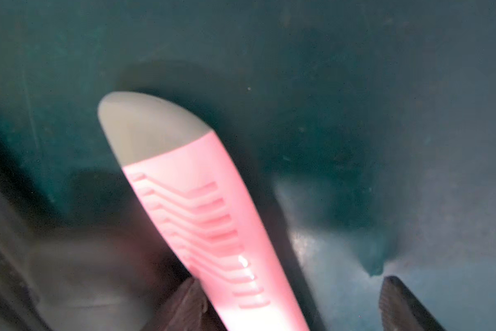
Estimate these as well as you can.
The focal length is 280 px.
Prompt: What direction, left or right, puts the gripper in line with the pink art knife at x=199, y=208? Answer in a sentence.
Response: For alignment with the pink art knife, the direction of travel is left.

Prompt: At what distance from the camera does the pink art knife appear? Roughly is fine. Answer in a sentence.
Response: The camera is separated from the pink art knife by 8 cm.

